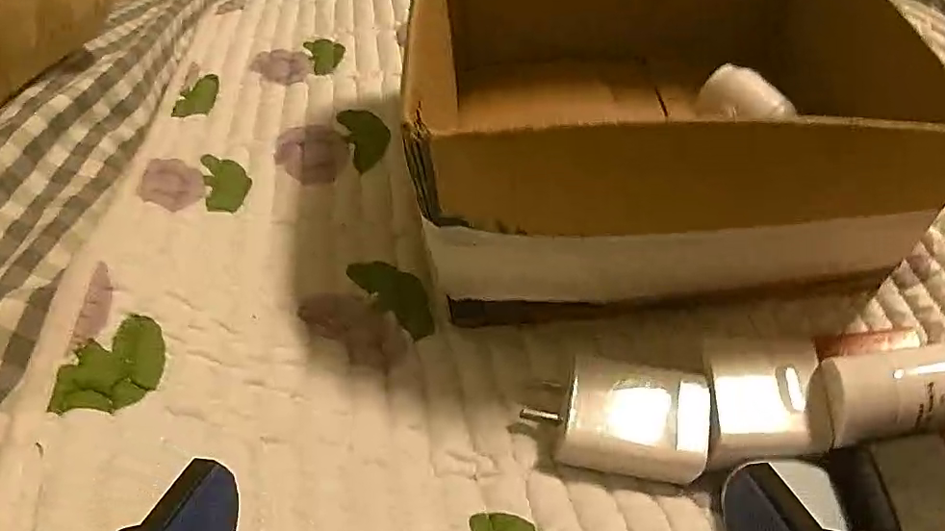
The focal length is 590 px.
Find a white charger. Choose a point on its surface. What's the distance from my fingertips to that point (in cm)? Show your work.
Where the fingertips would meet: at (476, 452), depth ≈ 13.1 cm
White charger: at (627, 418), depth ≈ 19.7 cm
Ahead = object depth - fingertip depth = 19.7 - 13.1 = 6.6 cm
Right of the fingertips ≈ 5.2 cm
Down from the fingertips ≈ 0.7 cm
Straight-line distance = sqrt(ahead^2 + right^2 + down^2) = sqrt(6.6^2 + 5.2^2 + 0.7^2) = 8.4 cm
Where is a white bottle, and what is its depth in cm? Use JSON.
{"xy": [943, 384], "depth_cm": 17.0}
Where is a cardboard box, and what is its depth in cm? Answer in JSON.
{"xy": [563, 32], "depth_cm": 32.1}
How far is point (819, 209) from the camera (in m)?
0.184
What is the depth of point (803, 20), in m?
0.284
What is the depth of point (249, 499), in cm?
14.7
